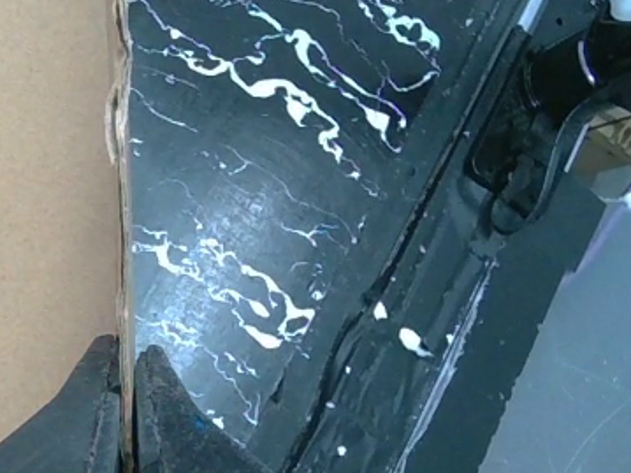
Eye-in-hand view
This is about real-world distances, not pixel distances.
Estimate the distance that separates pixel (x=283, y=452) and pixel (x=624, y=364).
28.2 cm
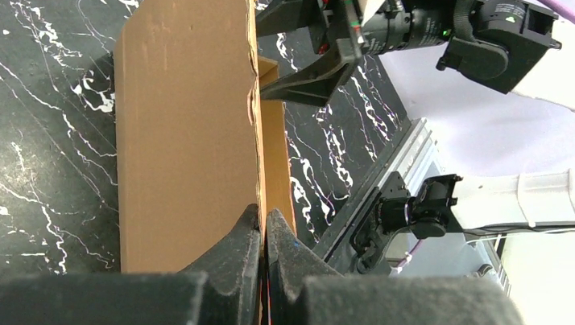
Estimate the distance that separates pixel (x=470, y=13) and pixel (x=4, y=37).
43.1 cm
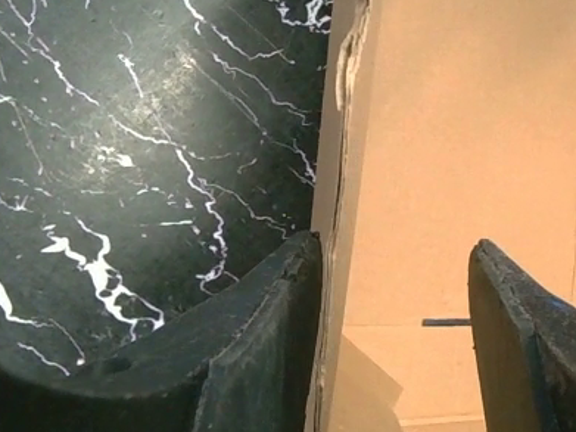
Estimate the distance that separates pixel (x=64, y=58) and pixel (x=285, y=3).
13.0 cm
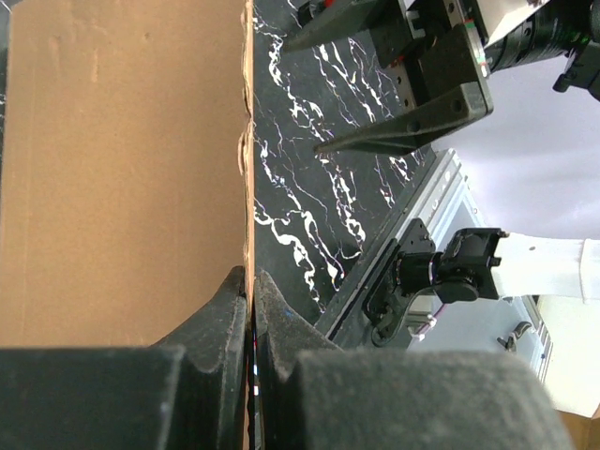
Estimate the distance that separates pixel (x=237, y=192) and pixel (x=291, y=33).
44.9 cm
